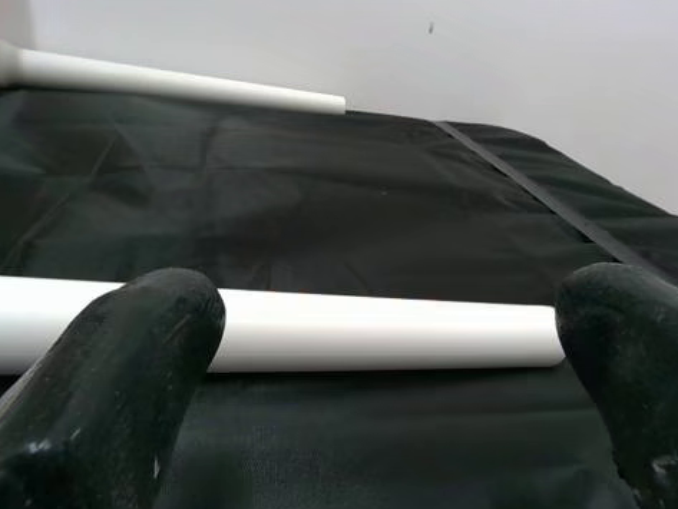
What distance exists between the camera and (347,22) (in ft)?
2.13

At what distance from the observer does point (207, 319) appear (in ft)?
0.30

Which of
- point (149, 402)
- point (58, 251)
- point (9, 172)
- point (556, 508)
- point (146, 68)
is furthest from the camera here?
point (146, 68)

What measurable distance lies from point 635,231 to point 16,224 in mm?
405

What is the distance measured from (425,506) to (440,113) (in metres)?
0.59

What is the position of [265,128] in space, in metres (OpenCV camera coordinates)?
(-0.068, -0.118, 0.533)

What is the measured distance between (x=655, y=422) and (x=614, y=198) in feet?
1.50

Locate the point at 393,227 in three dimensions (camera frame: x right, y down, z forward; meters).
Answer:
(0.035, -0.018, 0.371)

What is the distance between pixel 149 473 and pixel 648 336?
0.07 meters

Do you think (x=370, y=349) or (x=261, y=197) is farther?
(x=261, y=197)

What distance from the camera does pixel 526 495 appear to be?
0.20 metres

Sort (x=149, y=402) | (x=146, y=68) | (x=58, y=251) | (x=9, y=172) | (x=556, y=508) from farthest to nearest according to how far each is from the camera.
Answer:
(x=146, y=68) > (x=9, y=172) > (x=58, y=251) > (x=556, y=508) > (x=149, y=402)

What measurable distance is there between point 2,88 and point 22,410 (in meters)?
0.63

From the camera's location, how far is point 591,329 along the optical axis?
0.09 metres

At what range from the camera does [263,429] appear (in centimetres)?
20.9

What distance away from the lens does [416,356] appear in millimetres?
248

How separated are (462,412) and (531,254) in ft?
0.54

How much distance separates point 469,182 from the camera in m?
0.47

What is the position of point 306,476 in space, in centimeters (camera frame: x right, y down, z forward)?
(-1.1, 7.3, 19.2)

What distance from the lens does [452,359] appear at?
252 mm

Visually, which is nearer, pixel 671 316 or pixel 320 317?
pixel 671 316

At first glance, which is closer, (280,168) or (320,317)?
(320,317)

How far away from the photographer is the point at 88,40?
614mm
